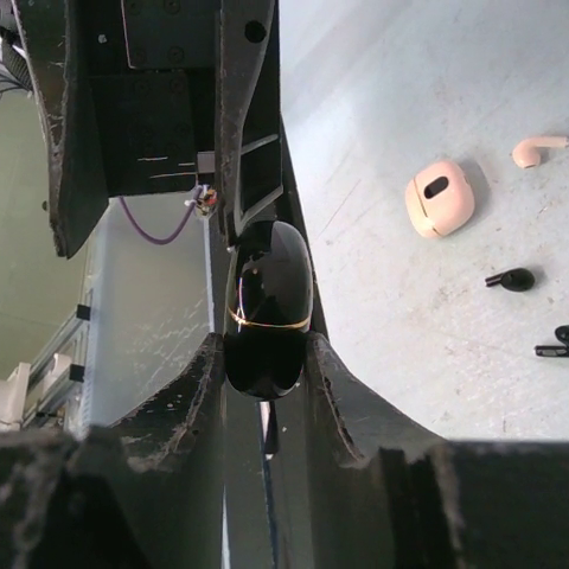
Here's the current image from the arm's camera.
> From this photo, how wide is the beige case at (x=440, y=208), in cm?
~4.3 cm
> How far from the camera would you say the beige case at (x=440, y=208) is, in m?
~0.342 m
